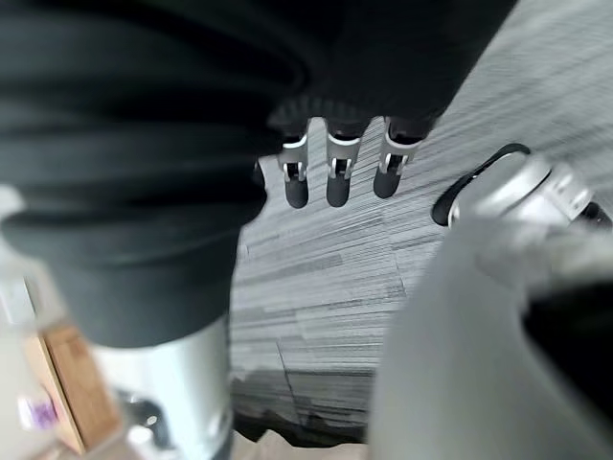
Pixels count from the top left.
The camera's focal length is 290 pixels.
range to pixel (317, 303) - 79 centimetres
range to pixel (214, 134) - 5 centimetres
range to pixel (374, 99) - 7 centimetres
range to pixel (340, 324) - 76 centimetres
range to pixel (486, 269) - 16 centimetres
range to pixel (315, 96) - 7 centimetres
